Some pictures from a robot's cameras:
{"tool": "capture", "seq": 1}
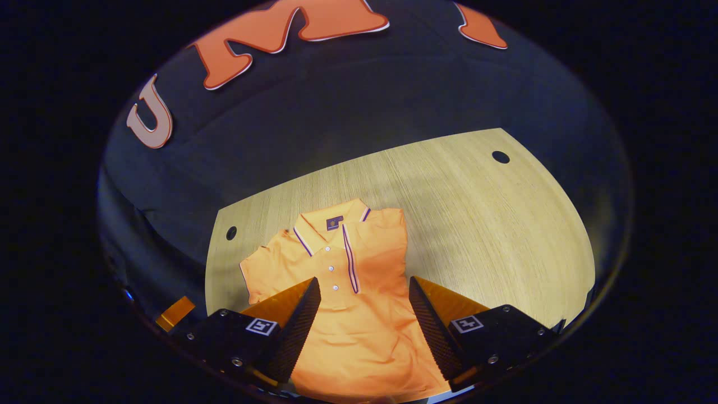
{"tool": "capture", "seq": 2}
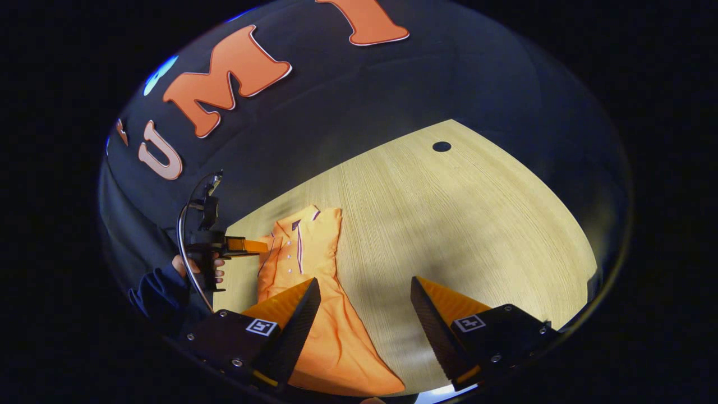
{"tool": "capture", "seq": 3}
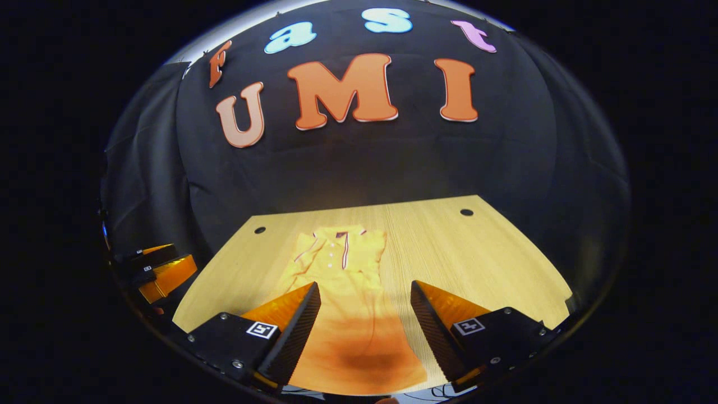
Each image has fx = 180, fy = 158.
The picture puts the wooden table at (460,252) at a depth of 40.1 cm.
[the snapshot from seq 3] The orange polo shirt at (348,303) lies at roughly 31.1 cm from the camera.
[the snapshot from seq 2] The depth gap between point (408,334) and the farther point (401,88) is 16.9 cm.
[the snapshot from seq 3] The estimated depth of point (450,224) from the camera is 53.0 cm.
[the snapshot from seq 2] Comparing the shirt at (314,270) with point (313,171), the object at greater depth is point (313,171).
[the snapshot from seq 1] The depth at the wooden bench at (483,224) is 29.5 cm.
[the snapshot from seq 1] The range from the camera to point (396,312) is 24.3 cm.
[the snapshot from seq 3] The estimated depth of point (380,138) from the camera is 56.9 cm.
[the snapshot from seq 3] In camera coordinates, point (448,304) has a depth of 9.1 cm.
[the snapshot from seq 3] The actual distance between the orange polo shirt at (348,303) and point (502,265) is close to 37.8 cm.
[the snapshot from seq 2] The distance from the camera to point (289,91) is 32.4 cm.
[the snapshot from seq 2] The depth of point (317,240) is 39.9 cm.
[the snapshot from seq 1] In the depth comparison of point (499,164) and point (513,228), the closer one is point (513,228).
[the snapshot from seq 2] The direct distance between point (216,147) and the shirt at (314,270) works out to 49.5 cm.
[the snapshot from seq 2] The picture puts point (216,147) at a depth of 38.7 cm.
